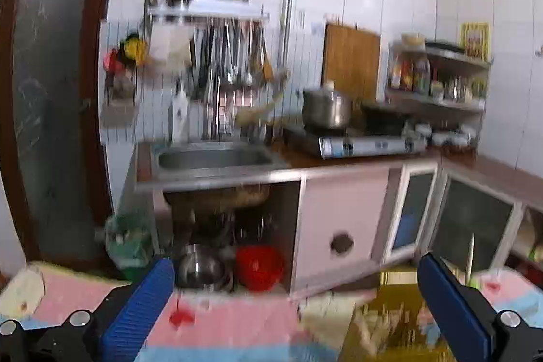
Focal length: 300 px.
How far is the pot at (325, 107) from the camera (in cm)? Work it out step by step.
Real size: about 22.4 cm
Edge pixels: (303, 104), (351, 106)
Size in the image = sqrt((351 - 303)^2 + (106 - 104)^2) = 48 px
Distance = focal length * real size / size in the image = 300 * 22.4 / 48 = 140.0 cm
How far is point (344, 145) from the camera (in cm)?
127.0
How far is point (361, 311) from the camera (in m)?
0.298
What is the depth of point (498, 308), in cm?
41.5
